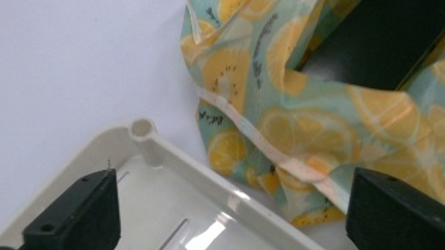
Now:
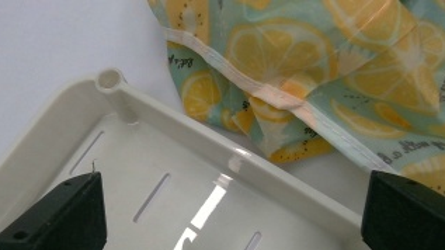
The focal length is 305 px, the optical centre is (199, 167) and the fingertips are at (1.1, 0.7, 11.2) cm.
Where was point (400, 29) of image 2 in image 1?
[418, 133]
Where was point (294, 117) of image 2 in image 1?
[316, 189]
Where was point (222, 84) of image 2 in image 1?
[249, 145]
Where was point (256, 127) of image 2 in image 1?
[281, 192]
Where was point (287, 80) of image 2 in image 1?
[312, 157]
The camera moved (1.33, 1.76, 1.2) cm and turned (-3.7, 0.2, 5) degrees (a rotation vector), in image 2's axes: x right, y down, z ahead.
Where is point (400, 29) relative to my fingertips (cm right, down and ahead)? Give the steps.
Match in image 1: (418, 133)
Lens distortion: small
Corrected for the turn = (418, 133) rotated by (3.7, -0.2, -5) degrees = (414, 94)
Parallax in y = 94 - 29 = 65 px
Pixels from centre = 94 - 167 = -73 px
Depth = (focal length · move down - pixels from centre · move ahead) / parallax = (305 · 1.76 - (-73) · 1.2) / 65 = (536.8 - (-87.6)) / 65 = 624.4 / 65 = 9.6 cm
Right of the camera = (x - centre x) · depth / focal length = (400 - 199) · 9.6 / 305 = 6.3 cm
Down from the camera = (y - centre y) · depth / focal length = (29 - 167) · 9.6 / 305 = -4.3 cm
Offset = (right, down, depth) - fingertips = (6.3, -4.3, 9.6) - (1.1, 0.7, 11.2) = (5.2, -5.0, -1.6) cm
Would the fingertips close on that exact spot? no
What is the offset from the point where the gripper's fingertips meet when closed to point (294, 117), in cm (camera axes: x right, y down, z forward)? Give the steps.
Match in image 1: (316, 189)
Lens distortion: small
Corrected for the turn = (316, 189) rotated by (3.7, -0.2, -5) degrees = (315, 159)
Parallax in y = 159 - 117 = 42 px
Pixels from centre = 159 - 167 = -8 px
Depth = (focal length · move down - pixels from centre · move ahead) / parallax = (305 · 1.76 - (-8) · 1.2) / 42 = (536.8 - (-9.6)) / 42 = 546.4 / 42 = 13.0 cm
Right of the camera = (x - centre x) · depth / focal length = (294 - 199) · 13.0 / 305 = 4.0 cm
Down from the camera = (y - centre y) · depth / focal length = (117 - 167) · 13.0 / 305 = -2.1 cm
Offset = (right, down, depth) - fingertips = (4.0, -2.1, 13.0) - (1.1, 0.7, 11.2) = (2.9, -2.8, 1.8) cm
Would the fingertips close on that exact spot? no
